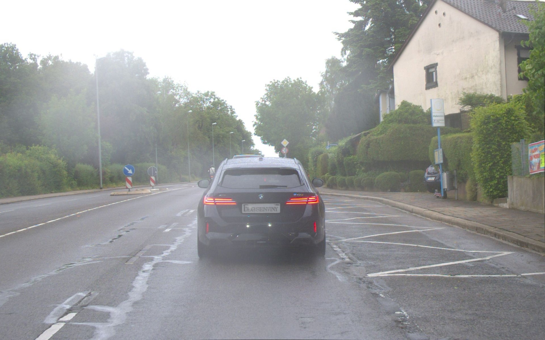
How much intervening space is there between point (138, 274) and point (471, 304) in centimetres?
494

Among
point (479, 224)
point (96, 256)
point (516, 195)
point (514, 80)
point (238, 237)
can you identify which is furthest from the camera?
point (514, 80)

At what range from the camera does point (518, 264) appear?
1349 cm

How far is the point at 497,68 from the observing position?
4482 centimetres

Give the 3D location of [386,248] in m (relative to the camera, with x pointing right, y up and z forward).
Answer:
(1.88, -1.32, 15.75)

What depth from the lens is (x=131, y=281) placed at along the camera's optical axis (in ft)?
39.1

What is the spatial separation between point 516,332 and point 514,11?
1609 inches

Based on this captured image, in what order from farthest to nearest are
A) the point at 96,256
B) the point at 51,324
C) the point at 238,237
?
1. the point at 96,256
2. the point at 238,237
3. the point at 51,324

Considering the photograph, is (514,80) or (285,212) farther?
(514,80)

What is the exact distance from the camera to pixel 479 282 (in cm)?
1145

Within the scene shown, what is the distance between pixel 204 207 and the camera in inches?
520

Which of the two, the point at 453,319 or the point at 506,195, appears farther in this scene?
the point at 506,195

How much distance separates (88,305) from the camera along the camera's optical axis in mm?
9872

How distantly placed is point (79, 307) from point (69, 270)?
3712 mm

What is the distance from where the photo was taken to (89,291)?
1080 centimetres

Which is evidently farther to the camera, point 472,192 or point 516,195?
point 472,192

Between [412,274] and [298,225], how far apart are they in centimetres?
176

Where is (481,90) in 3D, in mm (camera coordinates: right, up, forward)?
(9970, 3558, 45973)

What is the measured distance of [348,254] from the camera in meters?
14.9

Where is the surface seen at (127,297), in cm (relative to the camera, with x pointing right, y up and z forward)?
(-157, -142, 1063)

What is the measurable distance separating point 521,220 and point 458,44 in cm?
2836

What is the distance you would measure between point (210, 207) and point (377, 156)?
30.7 metres

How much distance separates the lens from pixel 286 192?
13207 millimetres
